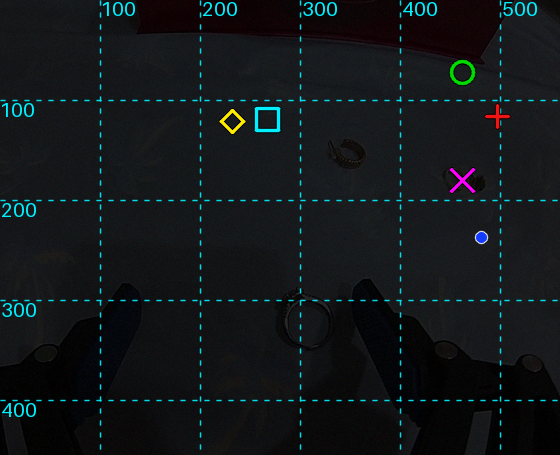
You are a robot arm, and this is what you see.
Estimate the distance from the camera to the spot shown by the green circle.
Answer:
approx. 23.2cm
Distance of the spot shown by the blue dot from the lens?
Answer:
approx. 15.4cm
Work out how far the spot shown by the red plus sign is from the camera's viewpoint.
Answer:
approx. 21.5cm
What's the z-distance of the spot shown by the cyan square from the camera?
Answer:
approx. 17.4cm
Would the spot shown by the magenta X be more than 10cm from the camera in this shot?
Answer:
yes
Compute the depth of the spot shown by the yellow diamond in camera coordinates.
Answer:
approx. 17.0cm
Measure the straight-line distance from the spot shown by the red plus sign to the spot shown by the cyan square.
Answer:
approx. 19.2cm
